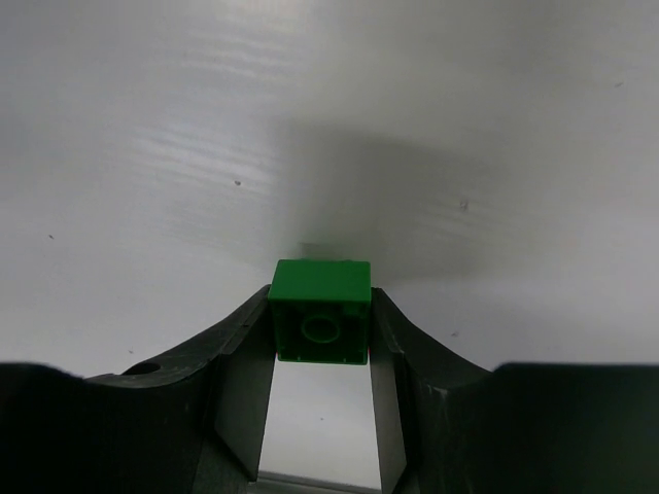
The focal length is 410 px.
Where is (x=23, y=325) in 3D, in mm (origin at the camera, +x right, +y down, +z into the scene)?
(-141, 37, 179)

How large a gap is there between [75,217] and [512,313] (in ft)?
0.566

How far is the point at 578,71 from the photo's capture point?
4.48 inches

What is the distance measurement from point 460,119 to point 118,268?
13.8cm

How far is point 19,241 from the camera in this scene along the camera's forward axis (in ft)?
0.504

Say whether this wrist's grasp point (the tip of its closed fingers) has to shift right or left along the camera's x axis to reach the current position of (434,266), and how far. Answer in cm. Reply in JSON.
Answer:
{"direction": "right", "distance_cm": 4.2}

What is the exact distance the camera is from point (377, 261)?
0.152 metres

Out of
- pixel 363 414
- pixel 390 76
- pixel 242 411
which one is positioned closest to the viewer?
pixel 242 411

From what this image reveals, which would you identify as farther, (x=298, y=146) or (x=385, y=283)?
(x=385, y=283)

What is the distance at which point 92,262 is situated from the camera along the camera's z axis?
0.518 feet

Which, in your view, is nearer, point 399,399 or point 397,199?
point 399,399

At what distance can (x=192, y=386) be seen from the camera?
0.062 metres

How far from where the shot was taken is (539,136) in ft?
0.408

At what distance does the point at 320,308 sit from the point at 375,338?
20 mm

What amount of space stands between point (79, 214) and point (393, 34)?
124 millimetres

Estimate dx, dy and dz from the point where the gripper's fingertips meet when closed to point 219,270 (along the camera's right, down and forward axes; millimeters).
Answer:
(-40, -9, 8)

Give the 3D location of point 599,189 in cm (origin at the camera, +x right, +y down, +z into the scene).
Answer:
(8.7, -1.8, 13.3)

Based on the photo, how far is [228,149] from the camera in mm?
131

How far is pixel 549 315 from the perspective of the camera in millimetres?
163

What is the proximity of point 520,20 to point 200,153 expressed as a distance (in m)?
0.102

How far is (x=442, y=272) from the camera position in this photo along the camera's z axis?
15.4 cm

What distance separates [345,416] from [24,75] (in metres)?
0.190

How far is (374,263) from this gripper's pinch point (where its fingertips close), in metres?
0.023

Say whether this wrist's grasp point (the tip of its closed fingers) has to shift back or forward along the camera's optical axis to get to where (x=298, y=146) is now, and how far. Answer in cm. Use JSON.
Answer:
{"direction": "back", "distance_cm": 2.0}

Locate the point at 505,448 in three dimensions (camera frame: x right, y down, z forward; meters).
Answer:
(0.014, 0.017, 0.033)

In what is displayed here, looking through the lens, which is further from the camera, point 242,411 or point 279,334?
point 279,334

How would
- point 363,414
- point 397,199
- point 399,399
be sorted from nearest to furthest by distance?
point 399,399, point 397,199, point 363,414
